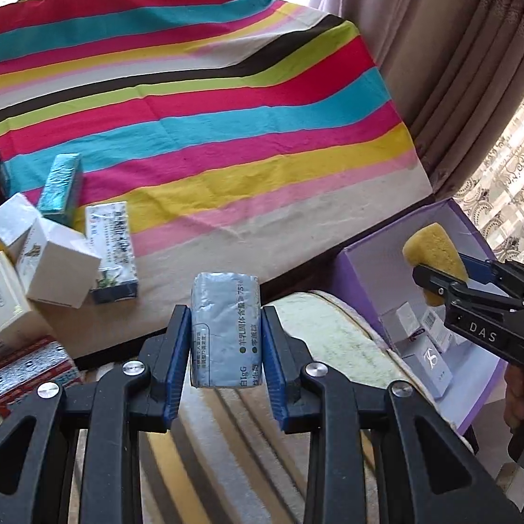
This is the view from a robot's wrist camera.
<question>Suppose someone pokes the teal box at 59,199 so it slides left in the picture; does it go toward the centre or away from the centre of the frame?</question>
<answer>away from the centre</answer>
<question>Was the camera aimed too far right to have the teal box at 59,199 centred?</question>
<answer>yes</answer>
